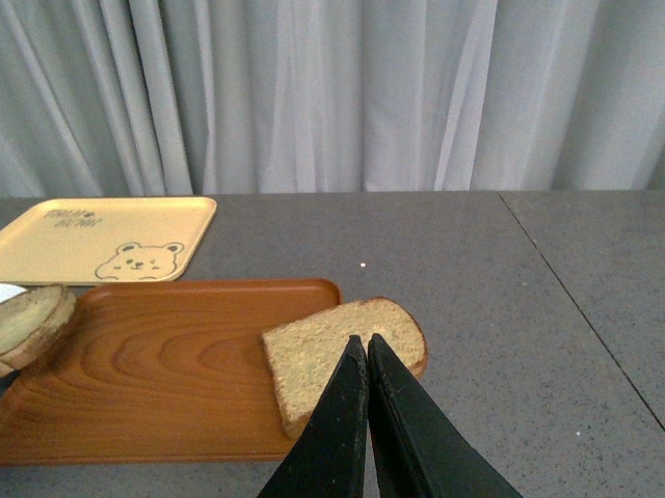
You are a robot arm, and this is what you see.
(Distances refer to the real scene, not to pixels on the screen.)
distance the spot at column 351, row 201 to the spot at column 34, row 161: 21.9 inches
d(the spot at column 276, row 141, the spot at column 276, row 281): 10.6 inches
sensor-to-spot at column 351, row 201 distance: 27.4 inches
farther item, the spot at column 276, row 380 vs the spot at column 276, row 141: the spot at column 276, row 141
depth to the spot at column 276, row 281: 19.6 inches
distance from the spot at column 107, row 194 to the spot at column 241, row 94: 12.6 inches
